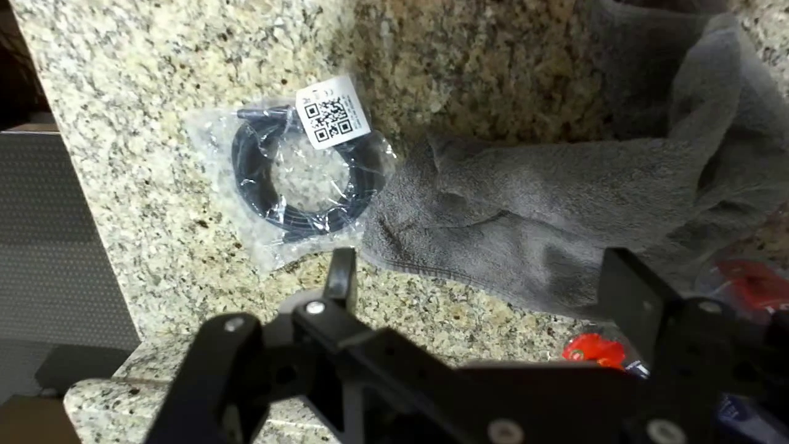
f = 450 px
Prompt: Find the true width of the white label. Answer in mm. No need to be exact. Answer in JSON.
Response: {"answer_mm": 51}

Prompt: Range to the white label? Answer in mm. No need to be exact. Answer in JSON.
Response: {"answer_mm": 365}

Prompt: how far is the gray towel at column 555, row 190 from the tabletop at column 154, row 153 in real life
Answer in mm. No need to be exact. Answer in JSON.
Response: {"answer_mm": 377}

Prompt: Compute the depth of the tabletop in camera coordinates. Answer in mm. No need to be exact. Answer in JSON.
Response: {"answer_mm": 445}

